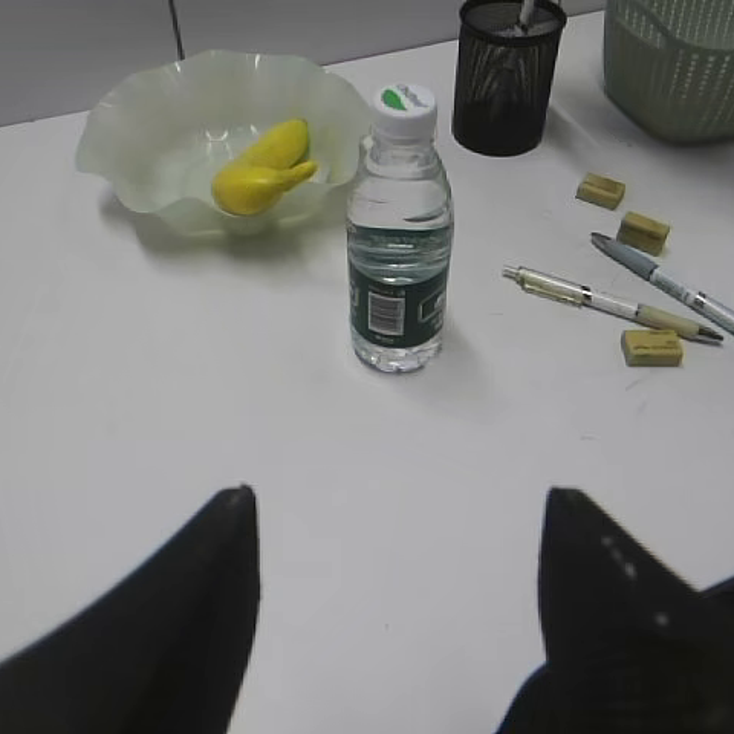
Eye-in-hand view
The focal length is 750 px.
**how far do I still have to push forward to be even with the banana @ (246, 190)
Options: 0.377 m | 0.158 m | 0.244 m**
0.377 m

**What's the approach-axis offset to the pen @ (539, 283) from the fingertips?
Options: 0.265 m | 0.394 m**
0.394 m

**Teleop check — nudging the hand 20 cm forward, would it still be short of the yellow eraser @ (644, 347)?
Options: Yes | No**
Yes

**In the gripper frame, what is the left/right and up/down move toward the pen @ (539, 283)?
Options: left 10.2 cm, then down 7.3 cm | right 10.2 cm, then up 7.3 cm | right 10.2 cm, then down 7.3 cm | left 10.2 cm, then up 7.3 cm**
right 10.2 cm, then down 7.3 cm

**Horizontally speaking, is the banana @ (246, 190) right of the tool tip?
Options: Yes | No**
No

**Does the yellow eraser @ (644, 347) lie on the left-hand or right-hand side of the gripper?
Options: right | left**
right

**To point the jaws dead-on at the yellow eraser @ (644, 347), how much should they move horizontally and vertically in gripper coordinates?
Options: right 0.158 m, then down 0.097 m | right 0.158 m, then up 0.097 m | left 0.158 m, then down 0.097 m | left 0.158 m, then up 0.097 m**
right 0.158 m, then down 0.097 m

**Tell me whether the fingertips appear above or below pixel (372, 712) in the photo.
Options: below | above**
above

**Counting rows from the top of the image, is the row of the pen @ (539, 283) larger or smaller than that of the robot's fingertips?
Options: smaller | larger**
smaller

